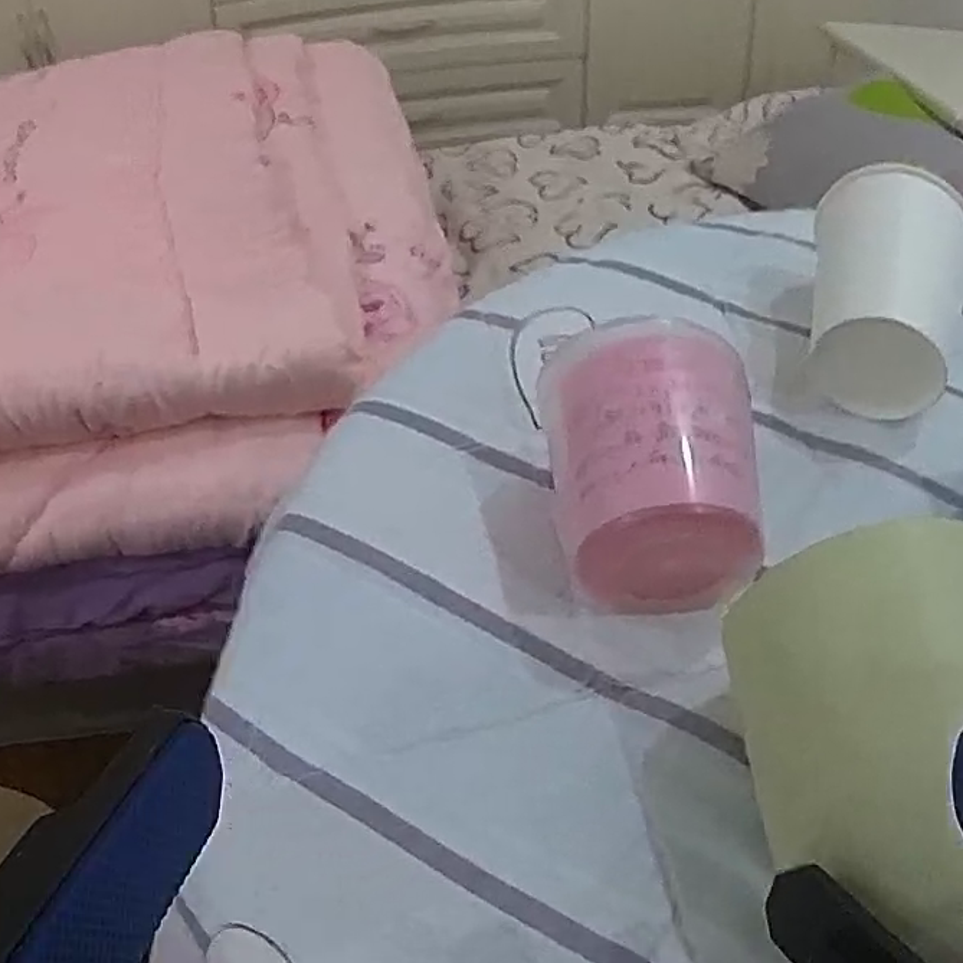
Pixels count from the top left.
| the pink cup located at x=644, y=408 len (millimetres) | 85 |
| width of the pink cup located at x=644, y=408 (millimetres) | 58 |
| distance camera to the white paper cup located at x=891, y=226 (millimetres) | 317 |
